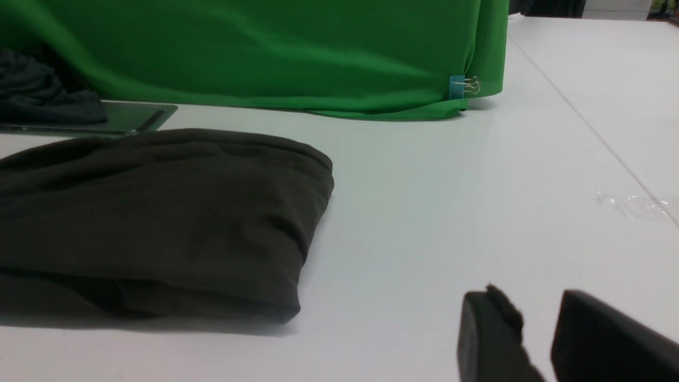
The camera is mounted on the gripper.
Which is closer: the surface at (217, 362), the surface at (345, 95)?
The nearer one is the surface at (217, 362).
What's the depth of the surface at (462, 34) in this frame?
Looks like 62.2 cm.
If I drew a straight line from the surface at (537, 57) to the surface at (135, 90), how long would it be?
That's roughly 64.8 cm.
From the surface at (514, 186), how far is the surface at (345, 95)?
They're about 27.4 cm apart.
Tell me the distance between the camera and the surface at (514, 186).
Estimated at 47.4 cm.
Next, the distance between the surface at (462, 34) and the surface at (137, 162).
Best guess: 43.4 cm.
